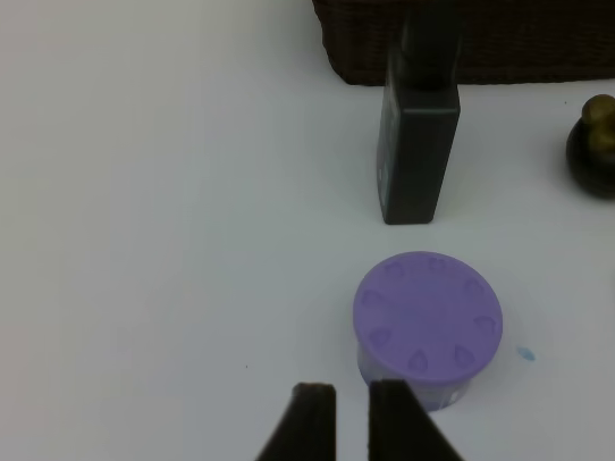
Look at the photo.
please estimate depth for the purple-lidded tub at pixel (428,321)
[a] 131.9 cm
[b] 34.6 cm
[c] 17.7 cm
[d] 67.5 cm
b
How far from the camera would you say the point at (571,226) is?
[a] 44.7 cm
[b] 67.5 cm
a
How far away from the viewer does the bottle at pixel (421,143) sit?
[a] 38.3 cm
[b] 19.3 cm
a
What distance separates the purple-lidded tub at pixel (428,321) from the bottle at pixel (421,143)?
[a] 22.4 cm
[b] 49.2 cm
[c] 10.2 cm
c
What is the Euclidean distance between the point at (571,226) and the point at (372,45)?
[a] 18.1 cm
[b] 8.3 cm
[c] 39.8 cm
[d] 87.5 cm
a
